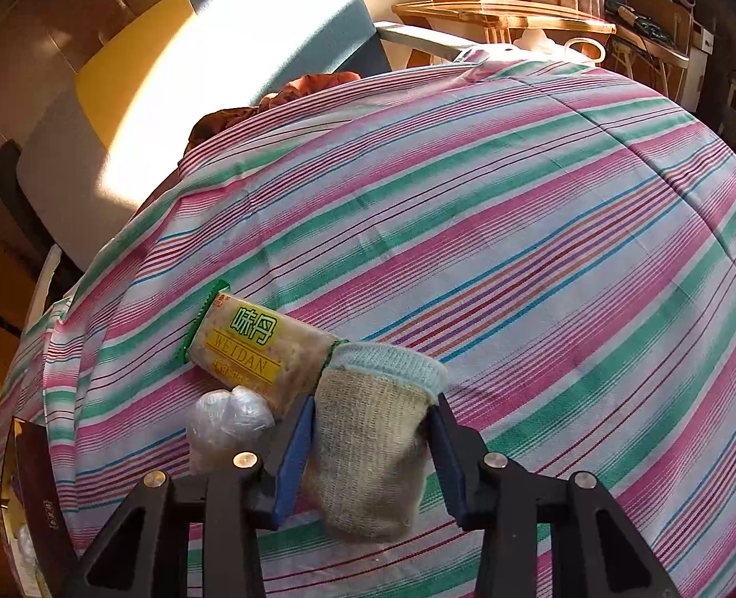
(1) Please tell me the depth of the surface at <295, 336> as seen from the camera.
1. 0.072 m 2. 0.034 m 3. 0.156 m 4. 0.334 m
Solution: 3
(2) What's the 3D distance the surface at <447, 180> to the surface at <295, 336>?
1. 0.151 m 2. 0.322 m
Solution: 1
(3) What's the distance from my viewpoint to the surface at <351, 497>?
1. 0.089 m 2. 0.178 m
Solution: 1
